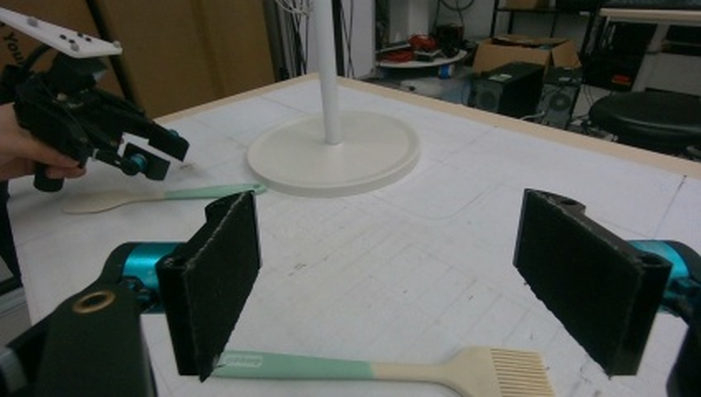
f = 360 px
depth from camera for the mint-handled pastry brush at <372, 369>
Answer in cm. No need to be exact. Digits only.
20
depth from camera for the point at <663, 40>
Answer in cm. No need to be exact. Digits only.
148
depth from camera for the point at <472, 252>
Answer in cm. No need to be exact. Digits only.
28
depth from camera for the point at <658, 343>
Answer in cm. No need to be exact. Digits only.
21
